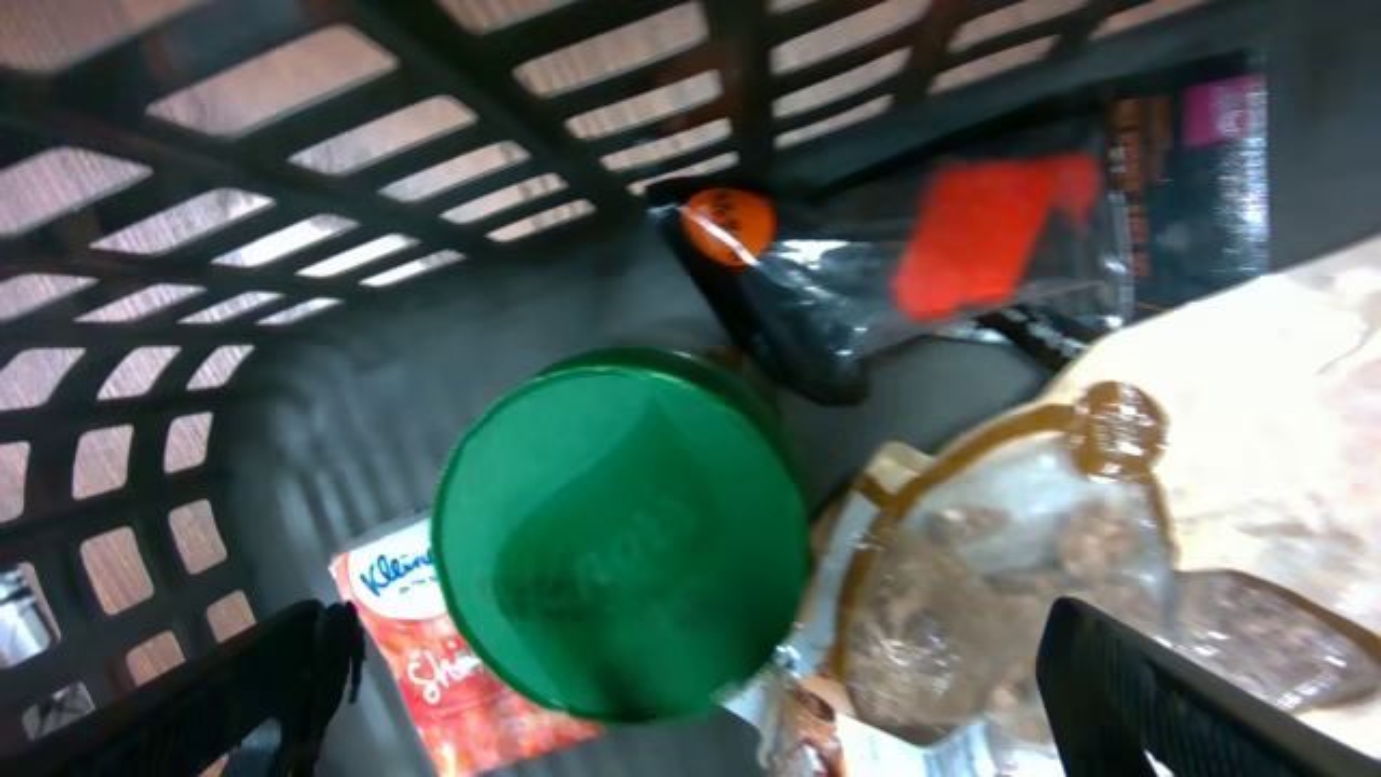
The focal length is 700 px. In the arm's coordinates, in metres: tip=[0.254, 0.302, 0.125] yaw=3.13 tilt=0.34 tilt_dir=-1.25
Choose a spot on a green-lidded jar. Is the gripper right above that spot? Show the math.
Green-lidded jar: pixel (620, 551)
Where the gripper would land: (700, 575)
Error right in the picture ≈ -0.013 m
Error up in the picture ≈ 0.004 m
Picture right, in the arm's axes = (cos(yaw), sin(yaw)) = (cos(3.13), sin(3.13)) = (-1.000, 0.012)
Picture up, in the arm's axes = (-sin(yaw), cos(yaw)) = (-0.012, -1.000)
Move = error right × picture right + error up × picture up = -0.013 × (-1.000, 0.012) + 0.004 × (-0.012, -1.000) = (0.013, -0.004) m
New position = tip + move = (0.254, 0.302) + (0.013, -0.004) = (0.267, 0.298) m
Length of the move = √(0.013² + (-0.004)²) = 0.014 m
Lined up (within 0.02 m)? 0.014 < 0.02, so yes
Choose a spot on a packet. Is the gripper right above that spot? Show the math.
Packet: pixel (972, 229)
Where the gripper would land: (700, 575)
Error right in the picture ≈ 0.055 m
Error up in the picture ≈ 0.062 m
Picture right, in the arm's axes = (cos(yaw), sin(yaw)) = (cos(3.13), sin(3.13)) = (-1.000, 0.012)
Picture up, in the arm's axes = (-sin(yaw), cos(yaw)) = (-0.012, -1.000)
Move = error right × picture right + error up × picture up = 0.055 × (-1.000, 0.012) + 0.062 × (-0.012, -1.000) = (-0.056, -0.061) m
New position = tip + move = (0.254, 0.302) + (-0.056, -0.061) = (0.198, 0.241) m
Length of the move = √((-0.056)² + (-0.061)²) = 0.083 m
Lined up (within 0.02 m)? 0.083 ≥ 0.02, so no
